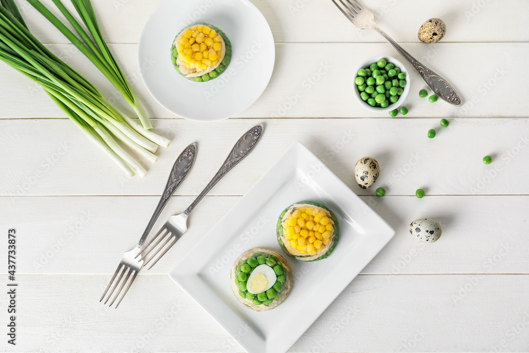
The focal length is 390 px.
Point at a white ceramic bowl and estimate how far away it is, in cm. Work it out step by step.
Pixel: (367, 66)
Opposite edges: (380, 112), (384, 55)
Size in pixels = sqrt((384 - 380)^2 + (112 - 55)^2) = 57 px
Physical size ≈ 6.1 cm
Depth = focal length * physical size / size in pixels = 390 * 6.1 / 57 = 41.7 cm
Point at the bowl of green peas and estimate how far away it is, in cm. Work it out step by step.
Pixel: (381, 83)
Opposite edges: (357, 100), (405, 67)
Size in pixels = sqrt((405 - 357)^2 + (100 - 67)^2) = 58 px
Physical size ≈ 6.2 cm
Depth = focal length * physical size / size in pixels = 390 * 6.2 / 58 = 41.7 cm
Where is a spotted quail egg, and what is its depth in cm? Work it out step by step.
Pixel: (426, 229)
Opposite edges: (409, 225), (440, 234)
Size in pixels = sqrt((440 - 409)^2 + (234 - 225)^2) = 32 px
Physical size ≈ 3.4 cm
Depth = focal length * physical size / size in pixels = 390 * 3.4 / 32 = 41.4 cm
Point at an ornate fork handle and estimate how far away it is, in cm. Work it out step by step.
Pixel: (172, 184)
Opposite edges: (138, 245), (194, 143)
Size in pixels = sqrt((194 - 138)^2 + (245 - 143)^2) = 116 px
Physical size ≈ 13.0 cm
Depth = focal length * physical size / size in pixels = 390 * 13.0 / 116 = 43.7 cm
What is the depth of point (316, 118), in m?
0.442
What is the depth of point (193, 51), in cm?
39.6
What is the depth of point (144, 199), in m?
0.444
